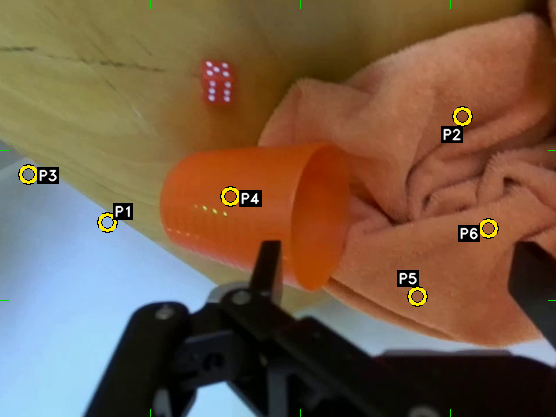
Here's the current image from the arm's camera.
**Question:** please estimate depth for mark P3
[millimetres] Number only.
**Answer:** 1033

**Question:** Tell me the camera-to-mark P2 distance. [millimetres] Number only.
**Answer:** 226

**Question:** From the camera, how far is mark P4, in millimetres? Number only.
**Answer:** 201

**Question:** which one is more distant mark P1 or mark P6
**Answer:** mark P1

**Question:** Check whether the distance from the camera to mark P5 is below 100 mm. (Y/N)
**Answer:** N.

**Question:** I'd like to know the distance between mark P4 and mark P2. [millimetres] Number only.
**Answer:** 134

